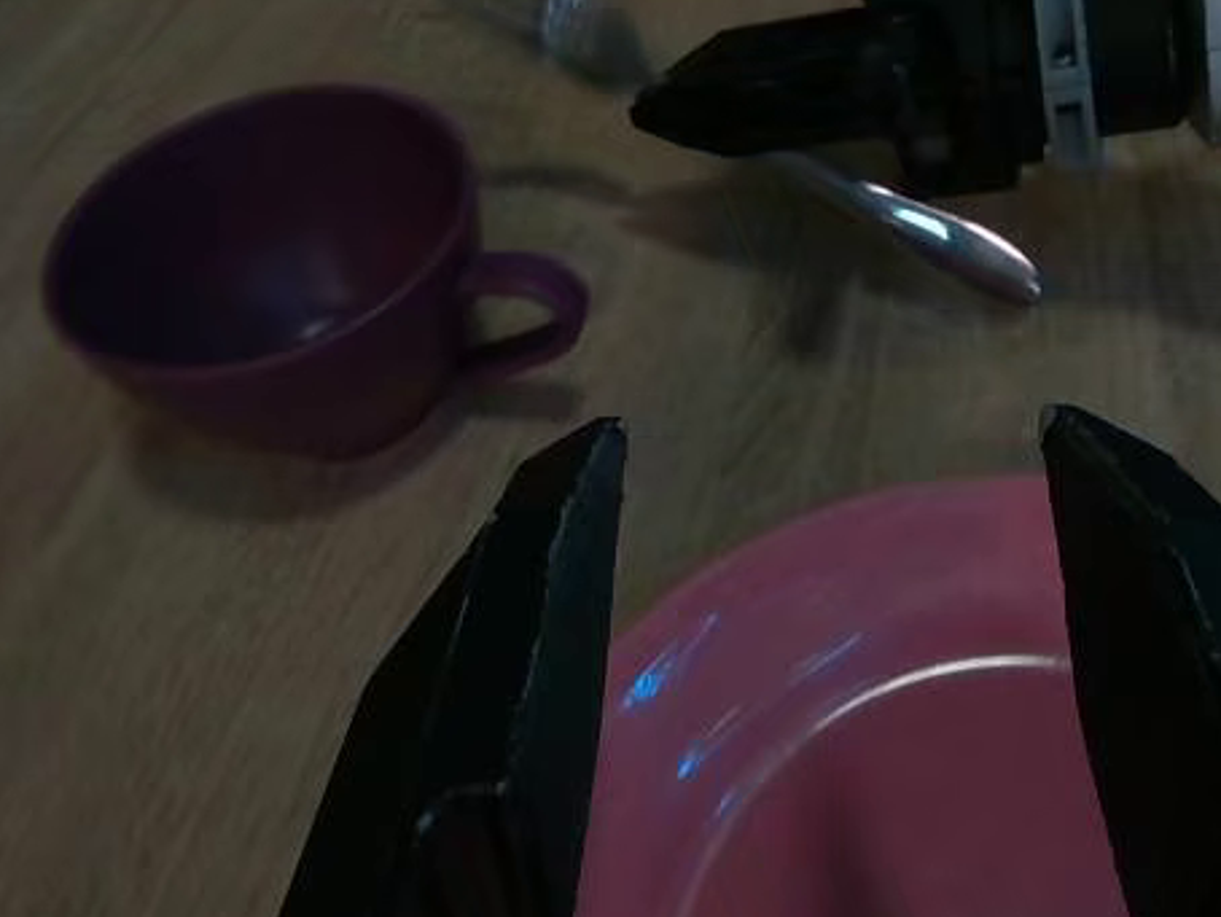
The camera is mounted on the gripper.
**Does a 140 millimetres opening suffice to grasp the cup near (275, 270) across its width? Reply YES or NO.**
YES

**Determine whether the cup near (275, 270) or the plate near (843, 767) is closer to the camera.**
The plate

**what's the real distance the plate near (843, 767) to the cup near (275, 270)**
About 20.6 centimetres

